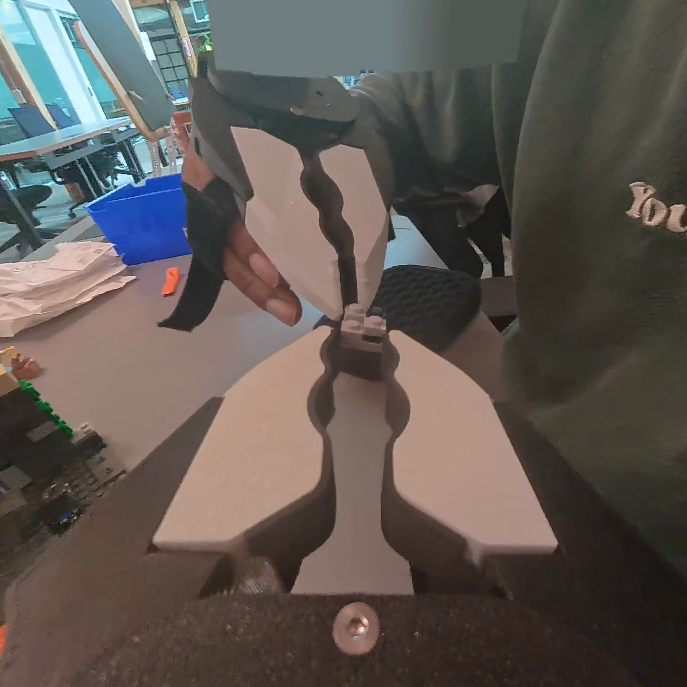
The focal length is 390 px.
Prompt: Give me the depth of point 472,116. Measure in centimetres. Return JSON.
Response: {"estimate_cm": 34.4}

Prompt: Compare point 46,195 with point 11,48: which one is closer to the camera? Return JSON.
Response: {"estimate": "point 46,195"}

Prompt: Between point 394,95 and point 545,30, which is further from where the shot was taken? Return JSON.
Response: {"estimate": "point 394,95"}

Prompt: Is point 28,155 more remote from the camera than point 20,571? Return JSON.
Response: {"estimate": true}

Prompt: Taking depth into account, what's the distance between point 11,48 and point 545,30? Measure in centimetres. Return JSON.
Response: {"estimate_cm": 589.5}

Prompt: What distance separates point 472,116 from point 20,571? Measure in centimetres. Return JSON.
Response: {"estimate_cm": 46.3}

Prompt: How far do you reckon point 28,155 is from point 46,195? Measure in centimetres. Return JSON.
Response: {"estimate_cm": 64.7}

